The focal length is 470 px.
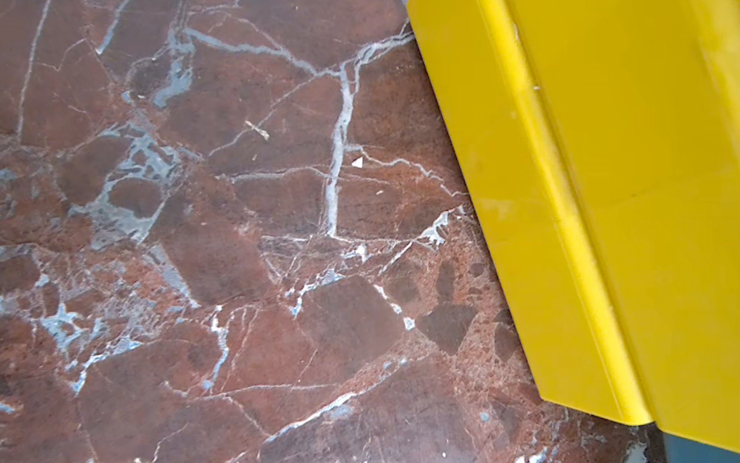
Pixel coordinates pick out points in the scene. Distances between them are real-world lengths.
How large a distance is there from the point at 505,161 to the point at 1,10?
0.219 m

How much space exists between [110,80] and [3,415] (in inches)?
5.28

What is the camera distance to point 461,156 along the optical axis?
9.22 inches

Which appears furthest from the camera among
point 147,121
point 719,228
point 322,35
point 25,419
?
point 322,35

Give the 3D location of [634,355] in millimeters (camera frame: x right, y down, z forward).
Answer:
(95, 42, 160)

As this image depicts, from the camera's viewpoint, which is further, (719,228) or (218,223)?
(218,223)

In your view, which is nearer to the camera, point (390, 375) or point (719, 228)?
point (719, 228)

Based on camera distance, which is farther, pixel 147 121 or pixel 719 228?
pixel 147 121

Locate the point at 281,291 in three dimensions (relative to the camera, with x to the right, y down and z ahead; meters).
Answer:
(-0.039, 0.026, 0.219)

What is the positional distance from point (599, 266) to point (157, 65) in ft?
0.671

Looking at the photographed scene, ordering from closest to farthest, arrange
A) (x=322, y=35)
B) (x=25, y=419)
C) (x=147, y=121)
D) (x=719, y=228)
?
(x=719, y=228)
(x=25, y=419)
(x=147, y=121)
(x=322, y=35)

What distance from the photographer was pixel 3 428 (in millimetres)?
188

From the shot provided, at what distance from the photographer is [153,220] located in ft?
0.697

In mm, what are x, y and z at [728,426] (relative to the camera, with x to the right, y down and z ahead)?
(106, 54, 129)

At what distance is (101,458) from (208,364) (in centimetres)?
5.1

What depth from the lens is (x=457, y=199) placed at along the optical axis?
247mm

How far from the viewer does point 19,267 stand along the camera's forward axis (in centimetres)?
19.9

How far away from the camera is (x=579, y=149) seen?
158 millimetres

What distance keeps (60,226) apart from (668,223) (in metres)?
0.225

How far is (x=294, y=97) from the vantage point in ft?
0.774

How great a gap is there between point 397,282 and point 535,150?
0.091 metres

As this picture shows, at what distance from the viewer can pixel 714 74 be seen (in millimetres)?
107

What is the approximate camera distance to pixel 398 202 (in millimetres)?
239
